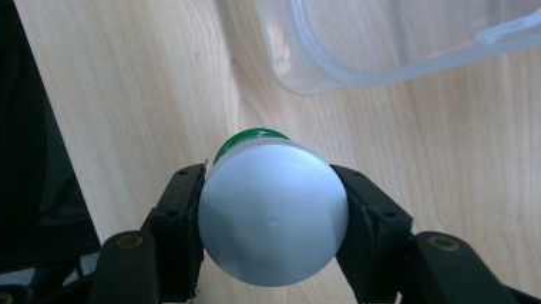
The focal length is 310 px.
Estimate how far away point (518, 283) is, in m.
0.26
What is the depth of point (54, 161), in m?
0.30
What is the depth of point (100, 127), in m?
0.22
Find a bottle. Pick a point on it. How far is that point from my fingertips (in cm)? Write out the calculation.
Where the fingertips would meet: pixel (263, 186), depth ~ 11.2 cm
Bottle: pixel (271, 210), depth ~ 8.0 cm
Ahead = object depth - fingertip depth = 8.0 - 11.2 = -3.2 cm
Right of the fingertips ~ 0.0 cm
Down from the fingertips ~ 0.4 cm
Straight-line distance = sqrt(ahead**2 + right**2 + down**2) = sqrt((-3.2)**2 + 0.0**2 + 0.4**2) = 3.2 cm
